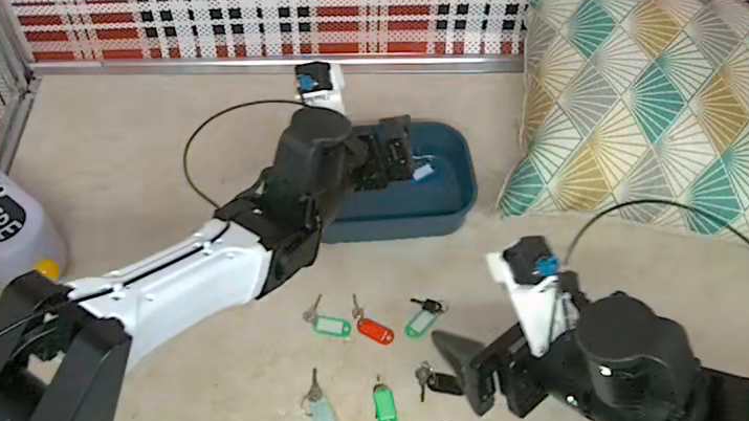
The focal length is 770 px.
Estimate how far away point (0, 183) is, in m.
0.960
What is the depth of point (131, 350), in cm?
48.5
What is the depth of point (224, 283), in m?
0.607
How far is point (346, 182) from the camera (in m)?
0.769
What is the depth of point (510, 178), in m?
1.001
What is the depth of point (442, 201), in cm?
109.8
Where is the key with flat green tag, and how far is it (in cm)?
(334, 328), 94.9 cm
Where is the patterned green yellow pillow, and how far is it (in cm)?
(619, 111), 96.8 cm
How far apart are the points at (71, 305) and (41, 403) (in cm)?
6.3
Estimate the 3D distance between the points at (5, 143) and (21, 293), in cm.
78.6
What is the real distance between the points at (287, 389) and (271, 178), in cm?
32.6
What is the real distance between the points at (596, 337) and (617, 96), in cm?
50.7
